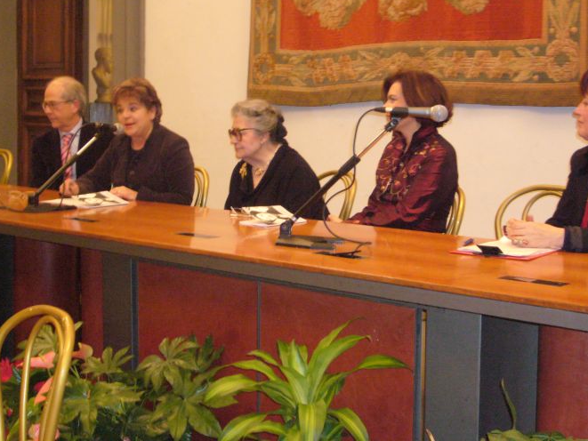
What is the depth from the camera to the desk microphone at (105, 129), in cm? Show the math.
Edge pixels: (93, 128), (121, 128)
True span across the view ≈ 12.4 cm
Span in pixels = 121 − 93 = 28 px
Focal length ≈ 1010 px
Depth = focal length × true span ÷ span in pixels = 1010 × 12.4 ÷ 28 = 447.3 cm
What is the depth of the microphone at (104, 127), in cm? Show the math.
Edge pixels: (94, 128), (122, 128)
True span across the view ≈ 12.4 cm
Span in pixels = 122 − 94 = 28 px
Depth = focal length × true span ÷ span in pixels = 1010 × 12.4 ÷ 28 = 447.3 cm
